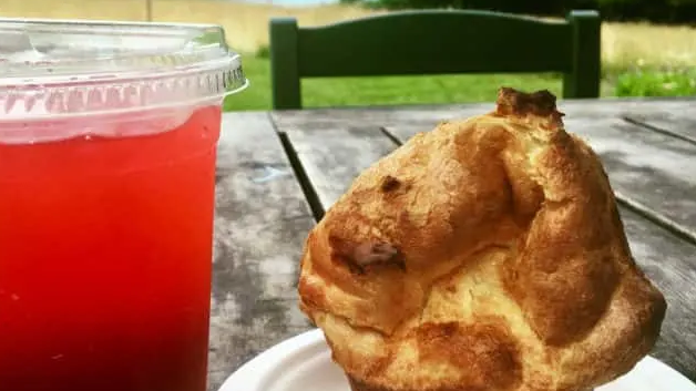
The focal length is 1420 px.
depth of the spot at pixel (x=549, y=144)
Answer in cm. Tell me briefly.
Maybe 39.5 cm.

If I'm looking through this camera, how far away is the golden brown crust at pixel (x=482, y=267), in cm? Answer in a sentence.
I'd estimate 40.1 cm.

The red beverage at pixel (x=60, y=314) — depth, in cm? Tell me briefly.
Depth: 39.3 cm.

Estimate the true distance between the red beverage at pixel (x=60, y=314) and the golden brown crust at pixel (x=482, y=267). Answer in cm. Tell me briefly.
Roughly 11.9 cm in a straight line.

